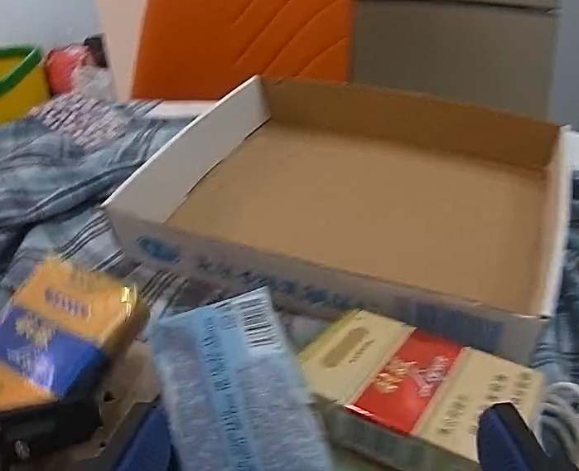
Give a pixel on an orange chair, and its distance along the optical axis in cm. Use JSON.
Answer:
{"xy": [249, 5], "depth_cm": 63.1}

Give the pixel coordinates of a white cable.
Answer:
(568,411)

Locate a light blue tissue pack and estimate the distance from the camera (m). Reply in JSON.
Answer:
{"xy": [240, 427], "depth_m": 0.138}

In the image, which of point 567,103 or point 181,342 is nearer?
point 181,342

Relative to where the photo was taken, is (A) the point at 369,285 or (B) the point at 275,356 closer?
(B) the point at 275,356

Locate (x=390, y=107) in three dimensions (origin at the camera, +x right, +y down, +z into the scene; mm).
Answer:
(73, -94, 360)

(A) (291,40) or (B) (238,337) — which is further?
(A) (291,40)

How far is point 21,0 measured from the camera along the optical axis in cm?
260.6

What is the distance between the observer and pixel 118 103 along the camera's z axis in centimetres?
48.7

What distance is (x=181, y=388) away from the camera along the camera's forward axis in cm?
14.9

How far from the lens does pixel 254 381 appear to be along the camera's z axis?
14.7 cm

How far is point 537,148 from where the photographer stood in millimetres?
320

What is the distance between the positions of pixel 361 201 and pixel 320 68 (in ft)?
1.09

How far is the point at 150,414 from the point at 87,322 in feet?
0.28

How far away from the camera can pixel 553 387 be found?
0.18m

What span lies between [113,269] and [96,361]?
0.467 feet

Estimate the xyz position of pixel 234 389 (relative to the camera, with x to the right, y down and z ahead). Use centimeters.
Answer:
(-1.7, 4.5, 14.6)

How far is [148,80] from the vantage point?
2.487 feet

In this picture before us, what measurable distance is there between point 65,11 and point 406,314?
344.9 centimetres

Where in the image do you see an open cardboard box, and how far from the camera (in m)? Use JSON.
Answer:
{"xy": [324, 286], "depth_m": 0.228}

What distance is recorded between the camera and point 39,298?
182 millimetres
